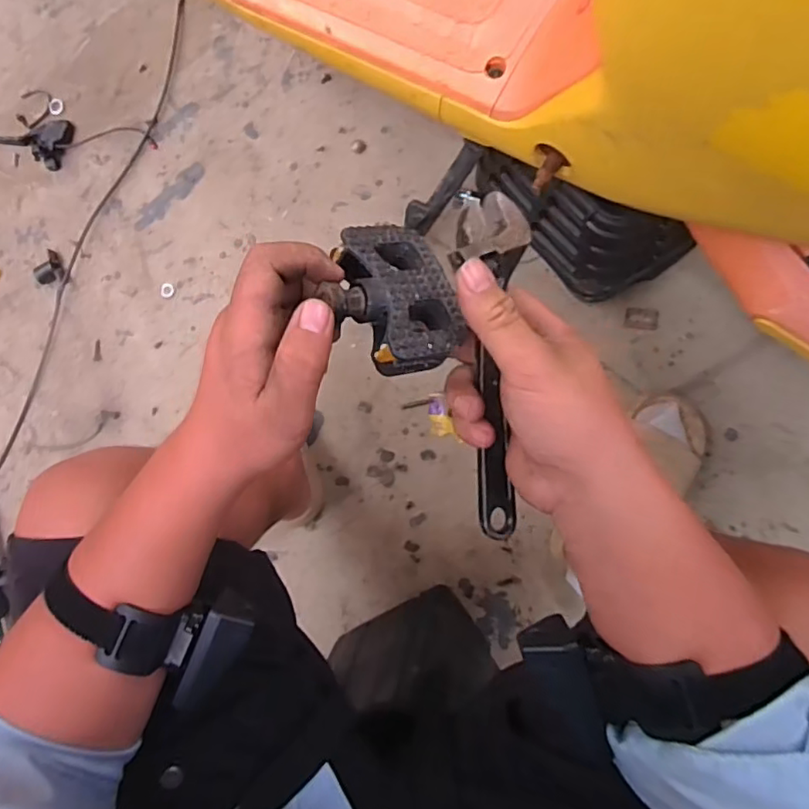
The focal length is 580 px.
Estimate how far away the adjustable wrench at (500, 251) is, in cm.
34.3
